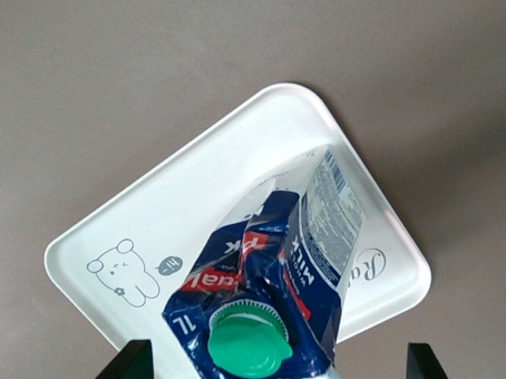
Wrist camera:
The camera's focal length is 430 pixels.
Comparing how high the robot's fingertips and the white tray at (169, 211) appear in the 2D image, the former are lower.
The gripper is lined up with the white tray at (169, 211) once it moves 11.1 centimetres to the left and 2.3 centimetres up.
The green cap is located 1.4 centimetres from the end effector's fingertips.
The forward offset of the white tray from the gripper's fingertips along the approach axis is 21.4 centimetres.
